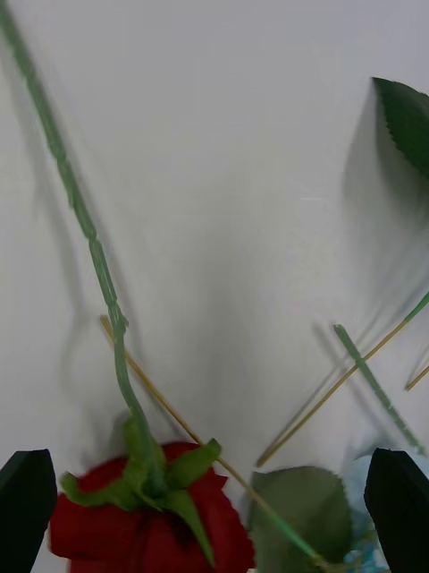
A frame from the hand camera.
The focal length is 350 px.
The spot at pixel (184, 474) sits 18 cm from the camera.
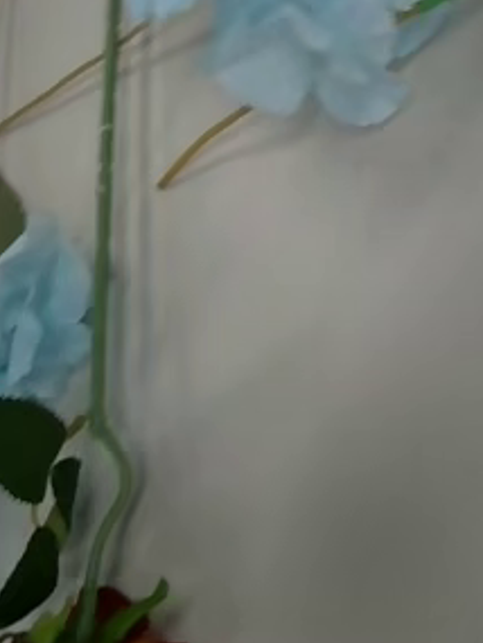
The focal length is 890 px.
The spot at pixel (416, 190) sits 30 cm from the camera.
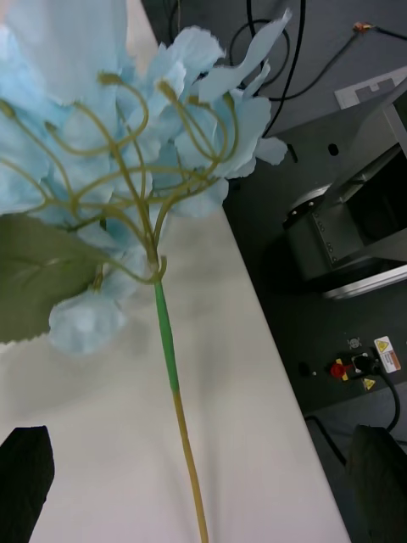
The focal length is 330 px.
The spot at pixel (220, 523) sits 16 cm from the camera.
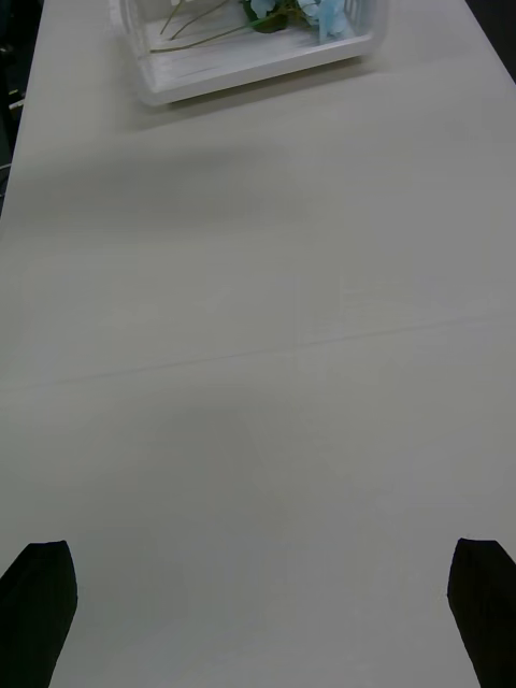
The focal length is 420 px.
The spot at pixel (272, 381) sits 43 cm from the camera.
